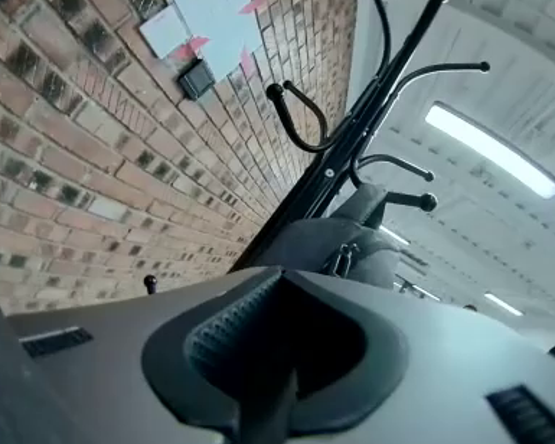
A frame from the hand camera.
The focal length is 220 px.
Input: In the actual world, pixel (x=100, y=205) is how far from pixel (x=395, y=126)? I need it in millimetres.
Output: Around 2382 millimetres, point to point.
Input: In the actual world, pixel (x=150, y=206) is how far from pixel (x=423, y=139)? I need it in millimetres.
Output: Around 2299 millimetres, point to point.
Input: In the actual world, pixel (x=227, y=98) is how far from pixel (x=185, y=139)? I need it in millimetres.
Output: Around 183 millimetres, point to point.
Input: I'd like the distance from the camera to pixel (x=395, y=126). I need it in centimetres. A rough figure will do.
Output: About 190 centimetres from the camera.
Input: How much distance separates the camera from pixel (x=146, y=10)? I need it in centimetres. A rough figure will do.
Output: Close to 26 centimetres.
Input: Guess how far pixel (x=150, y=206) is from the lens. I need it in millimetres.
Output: Estimated at 654 millimetres.
